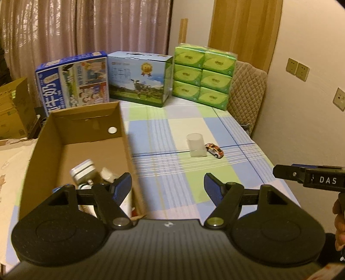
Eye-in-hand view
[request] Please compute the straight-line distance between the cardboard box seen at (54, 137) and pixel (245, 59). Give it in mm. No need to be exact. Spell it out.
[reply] one thousand eight millimetres
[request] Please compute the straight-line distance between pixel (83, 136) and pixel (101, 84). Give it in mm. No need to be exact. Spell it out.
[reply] two hundred twenty-nine millimetres
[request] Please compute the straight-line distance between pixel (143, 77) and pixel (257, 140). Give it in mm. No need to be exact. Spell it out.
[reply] nine hundred sixty-three millimetres
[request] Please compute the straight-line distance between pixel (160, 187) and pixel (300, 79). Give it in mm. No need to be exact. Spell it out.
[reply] nine hundred fifty-two millimetres
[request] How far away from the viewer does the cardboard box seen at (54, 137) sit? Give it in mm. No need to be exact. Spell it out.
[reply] three hundred seventy-two millimetres
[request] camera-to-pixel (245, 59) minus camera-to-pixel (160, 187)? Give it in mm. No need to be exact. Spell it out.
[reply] four hundred twenty-eight millimetres
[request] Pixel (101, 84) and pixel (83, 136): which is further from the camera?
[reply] pixel (101, 84)
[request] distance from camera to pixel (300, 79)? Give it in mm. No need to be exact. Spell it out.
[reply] six hundred fifty-five millimetres
